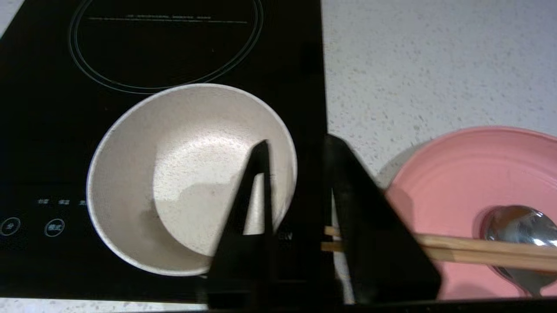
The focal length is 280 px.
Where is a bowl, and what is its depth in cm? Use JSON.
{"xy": [191, 178], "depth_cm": 20.9}
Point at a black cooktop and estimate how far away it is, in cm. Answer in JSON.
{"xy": [65, 131], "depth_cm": 23.5}
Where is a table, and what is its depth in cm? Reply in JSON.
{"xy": [435, 65], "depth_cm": 26.8}
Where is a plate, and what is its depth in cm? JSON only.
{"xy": [470, 196], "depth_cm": 20.3}
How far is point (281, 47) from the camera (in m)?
0.272
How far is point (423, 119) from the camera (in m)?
0.242
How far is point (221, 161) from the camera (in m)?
0.214
